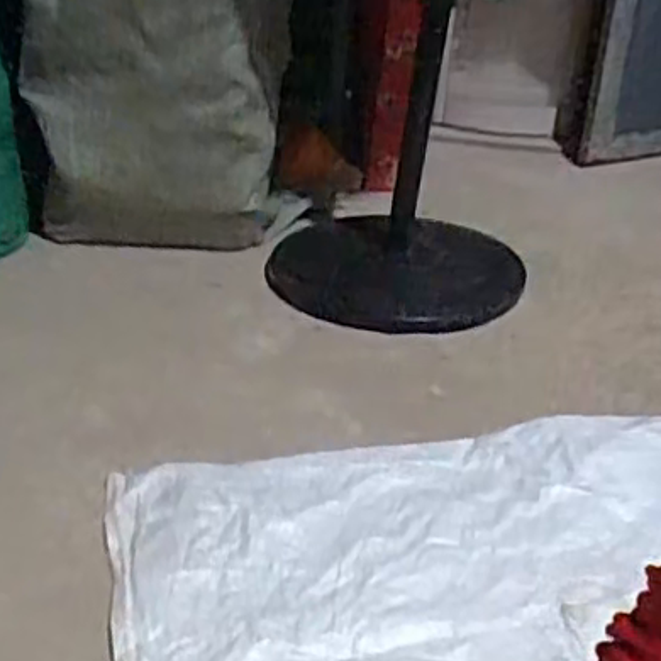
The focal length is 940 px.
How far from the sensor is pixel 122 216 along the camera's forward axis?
1.579m

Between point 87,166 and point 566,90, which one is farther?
point 566,90

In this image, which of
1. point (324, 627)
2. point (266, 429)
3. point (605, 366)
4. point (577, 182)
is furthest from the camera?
point (577, 182)

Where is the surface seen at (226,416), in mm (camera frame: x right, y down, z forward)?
(-129, 106, 1157)

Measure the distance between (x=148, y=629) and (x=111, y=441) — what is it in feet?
1.046

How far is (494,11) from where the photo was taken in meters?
1.941

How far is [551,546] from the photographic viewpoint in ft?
3.214

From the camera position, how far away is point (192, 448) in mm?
1106

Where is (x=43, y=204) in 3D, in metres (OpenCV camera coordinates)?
(-0.493, -0.217, 1.578)

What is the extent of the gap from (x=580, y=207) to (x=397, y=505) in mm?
942

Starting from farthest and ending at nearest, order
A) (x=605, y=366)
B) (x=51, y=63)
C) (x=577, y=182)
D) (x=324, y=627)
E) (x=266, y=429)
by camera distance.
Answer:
(x=577, y=182) > (x=51, y=63) > (x=605, y=366) > (x=266, y=429) > (x=324, y=627)

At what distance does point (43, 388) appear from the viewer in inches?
46.89

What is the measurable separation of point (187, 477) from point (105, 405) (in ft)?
0.684

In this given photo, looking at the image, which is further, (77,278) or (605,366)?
(77,278)

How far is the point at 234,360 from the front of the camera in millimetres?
1280

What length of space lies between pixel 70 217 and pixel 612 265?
894mm

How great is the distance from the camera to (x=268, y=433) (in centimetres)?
112.8

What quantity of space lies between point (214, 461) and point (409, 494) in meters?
0.225

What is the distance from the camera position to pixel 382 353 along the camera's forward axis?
130.0 centimetres

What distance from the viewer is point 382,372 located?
124.9 cm

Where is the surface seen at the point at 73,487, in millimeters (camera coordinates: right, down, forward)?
(-289, 177, 1036)

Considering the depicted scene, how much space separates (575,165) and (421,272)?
63.4 cm

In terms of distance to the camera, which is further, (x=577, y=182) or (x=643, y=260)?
(x=577, y=182)
